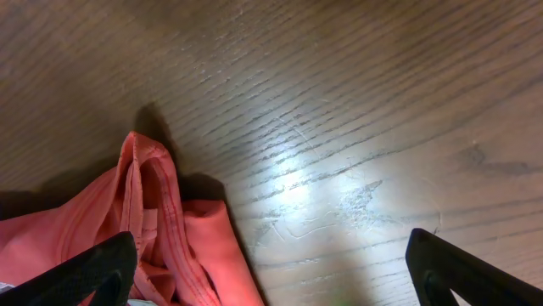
Find the left/right offset of the pale glare located at x=296, y=191 relative to the tips of the gripper. [millimetres]
Close to 18 mm to the right.
Project the fingertip-to-pale glare located at x=296, y=191 vector onto the approach axis: how long is it? [millimetres]
The pale glare located at x=296, y=191 is 84 mm ahead.
